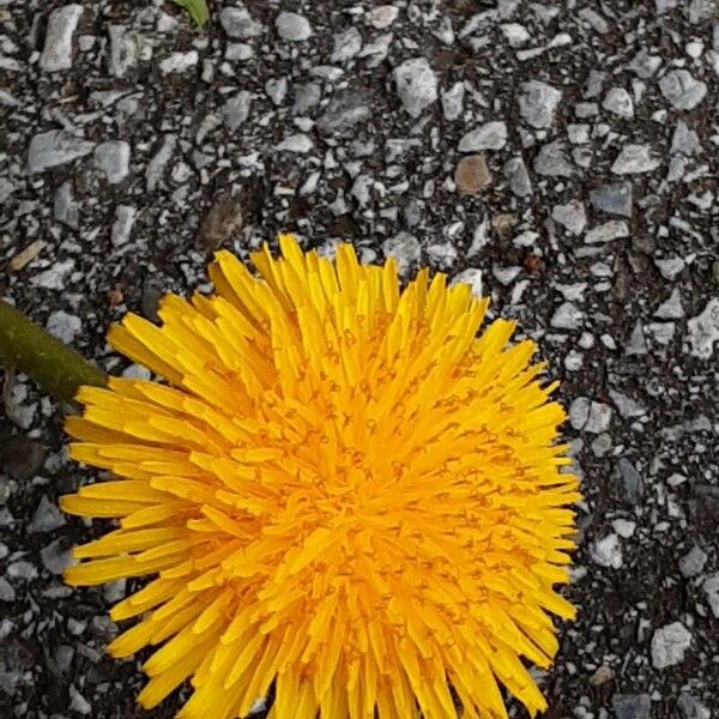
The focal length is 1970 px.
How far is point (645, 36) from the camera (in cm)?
19.1
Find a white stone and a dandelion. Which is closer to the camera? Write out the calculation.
White stone: pixel (55, 150), depth ~ 18.2 cm
Dandelion: pixel (328, 495), depth ~ 13.7 cm
Comparison: 13.7 < 18.2
Closer: dandelion
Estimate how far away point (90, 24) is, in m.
0.186
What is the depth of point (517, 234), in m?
0.183
